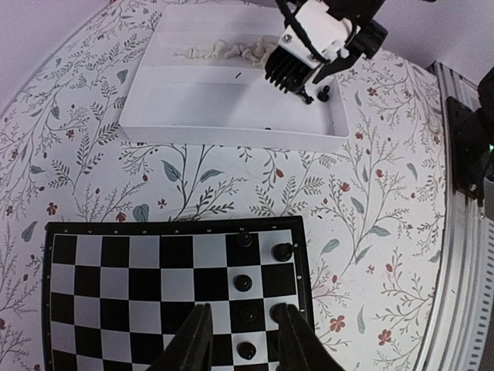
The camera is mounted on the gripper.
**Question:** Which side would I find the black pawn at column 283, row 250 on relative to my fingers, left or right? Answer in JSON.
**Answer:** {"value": "right"}

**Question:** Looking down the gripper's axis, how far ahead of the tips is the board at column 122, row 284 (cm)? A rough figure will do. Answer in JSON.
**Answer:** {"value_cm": 10}

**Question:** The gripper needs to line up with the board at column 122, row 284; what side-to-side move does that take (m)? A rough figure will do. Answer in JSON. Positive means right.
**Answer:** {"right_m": -0.12}

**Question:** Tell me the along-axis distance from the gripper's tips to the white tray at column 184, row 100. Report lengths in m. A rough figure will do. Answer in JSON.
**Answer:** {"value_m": 0.27}

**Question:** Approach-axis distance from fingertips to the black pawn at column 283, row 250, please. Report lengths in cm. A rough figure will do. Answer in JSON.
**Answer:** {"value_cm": 13}

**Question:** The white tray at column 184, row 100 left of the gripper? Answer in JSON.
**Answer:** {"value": true}

